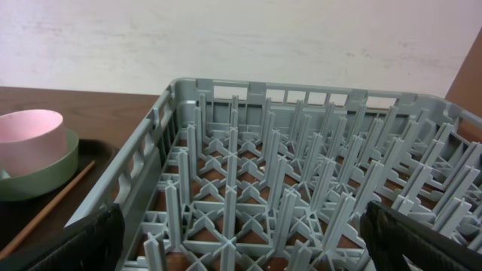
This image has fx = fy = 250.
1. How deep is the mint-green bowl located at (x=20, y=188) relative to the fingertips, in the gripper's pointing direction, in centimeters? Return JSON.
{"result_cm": 15.4}
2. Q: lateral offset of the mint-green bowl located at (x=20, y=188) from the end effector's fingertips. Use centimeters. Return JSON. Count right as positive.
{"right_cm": -25.2}
